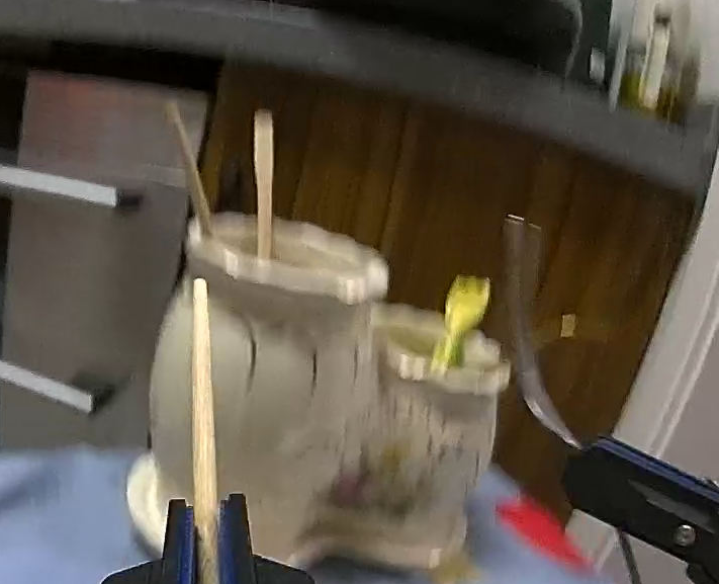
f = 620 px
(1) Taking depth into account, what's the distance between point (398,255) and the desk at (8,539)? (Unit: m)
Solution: Looks like 0.392 m.
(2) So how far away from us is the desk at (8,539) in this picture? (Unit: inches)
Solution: 9.0 in from the camera.
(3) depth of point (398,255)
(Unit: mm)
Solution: I'd estimate 542 mm.
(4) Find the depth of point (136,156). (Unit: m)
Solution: Its depth is about 0.546 m.
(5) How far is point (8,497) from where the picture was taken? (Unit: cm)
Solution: That's 25.1 cm.
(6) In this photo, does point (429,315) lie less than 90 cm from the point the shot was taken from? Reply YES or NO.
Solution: YES
